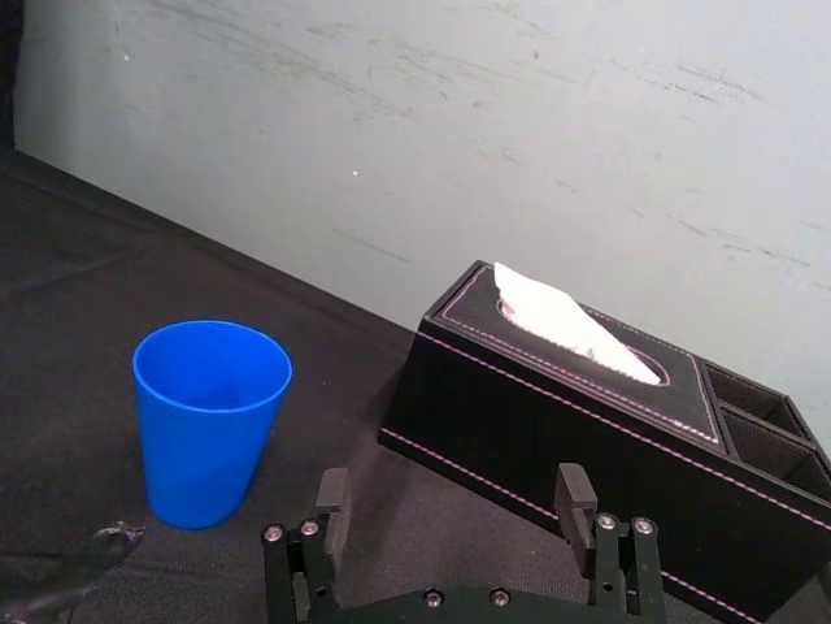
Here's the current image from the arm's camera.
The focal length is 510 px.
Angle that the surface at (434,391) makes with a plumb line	1°
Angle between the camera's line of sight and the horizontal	27°
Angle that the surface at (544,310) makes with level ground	31°
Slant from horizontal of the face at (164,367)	81°
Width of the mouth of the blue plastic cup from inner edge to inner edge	2.4in
